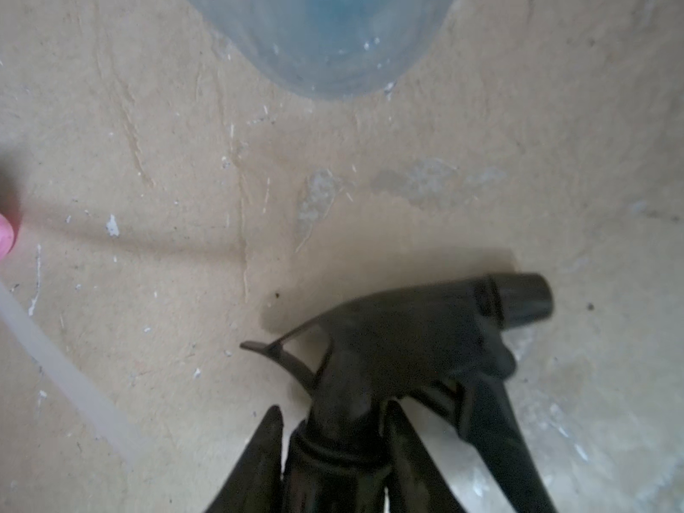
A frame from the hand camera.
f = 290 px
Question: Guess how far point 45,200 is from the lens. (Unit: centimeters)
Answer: 12.1 cm

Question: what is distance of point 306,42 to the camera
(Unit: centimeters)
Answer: 10.3 cm

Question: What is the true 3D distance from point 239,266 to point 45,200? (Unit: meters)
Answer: 0.096 m

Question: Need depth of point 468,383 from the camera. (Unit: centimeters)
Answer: 8.6 cm

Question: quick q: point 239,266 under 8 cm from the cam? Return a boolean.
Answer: false

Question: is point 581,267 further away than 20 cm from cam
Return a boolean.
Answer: false

